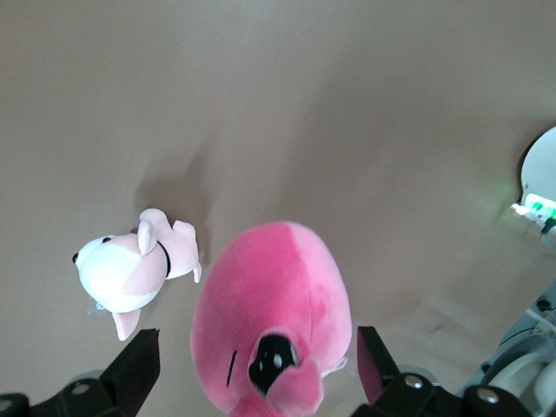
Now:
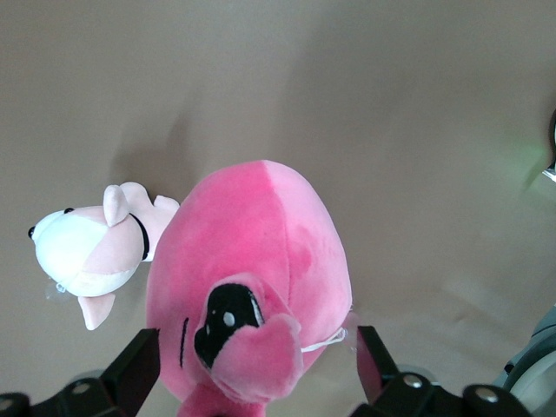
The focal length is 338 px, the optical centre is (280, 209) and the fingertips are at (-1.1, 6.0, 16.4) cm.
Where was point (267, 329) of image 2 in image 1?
[303, 369]
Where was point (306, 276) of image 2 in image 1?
[322, 323]
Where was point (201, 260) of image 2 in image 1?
[247, 308]
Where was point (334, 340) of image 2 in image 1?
[339, 366]
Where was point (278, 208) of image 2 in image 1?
[303, 271]
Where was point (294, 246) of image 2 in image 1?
[315, 300]
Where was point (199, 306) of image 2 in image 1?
[248, 345]
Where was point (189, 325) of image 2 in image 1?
[238, 357]
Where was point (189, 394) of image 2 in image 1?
[235, 408]
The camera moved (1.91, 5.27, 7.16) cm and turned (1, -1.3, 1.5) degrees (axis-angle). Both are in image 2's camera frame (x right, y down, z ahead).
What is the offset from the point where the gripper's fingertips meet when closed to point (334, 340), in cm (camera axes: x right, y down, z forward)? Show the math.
In image 1: (339, 366)
Lens distortion: small
With the camera's turn undone = (339, 366) rotated by (-1, 1.3, -1.5) degrees = (352, 372)
Shift in y = 372 - 340 = 32 px
Pixels from centre = 372 - 209 = 163 px
Depth = (focal length * move down - pixels from centre * move ahead) / shift = (338 * 5.27 - 163 * 7.16) / 32 = (1781.26 - 1167.08) / 32 = 614.18 / 32 = 19.2 cm
Right of the camera = (x - centre x) * depth / focal length = (334 - 280) * 19.2 / 338 = 3.1 cm
Down from the camera = (y - centre y) * depth / focal length = (340 - 209) * 19.2 / 338 = 7.4 cm
Offset = (right, down, depth) - fingertips = (3.1, 7.4, 19.2) - (-1.1, 6.0, 16.4) = (4.2, 1.4, 2.8) cm
Between the fingers? no
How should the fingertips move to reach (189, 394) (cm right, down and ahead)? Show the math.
In image 1: (235, 408)
Lens distortion: small
With the camera's turn undone = (235, 408) rotated by (-1, 1.3, -1.5) degrees = (248, 417)
Shift in x = 248 - 189 = 59 px
Pixels from centre = 248 - 280 = -32 px
Depth = (focal length * move right - pixels from centre * move ahead) / shift = (338 * 1.91 - (-32) * 7.16) / 59 = (645.58 - (-229.12)) / 59 = 874.7 / 59 = 14.8 cm
Right of the camera = (x - centre x) * depth / focal length = (189 - 280) * 14.8 / 338 = -4.0 cm
Down from the camera = (y - centre y) * depth / focal length = (394 - 209) * 14.8 / 338 = 8.1 cm
Offset = (right, down, depth) - fingertips = (-4.0, 8.1, 14.8) - (-1.1, 6.0, 16.4) = (-2.9, 2.1, -1.6) cm
Between the fingers? no
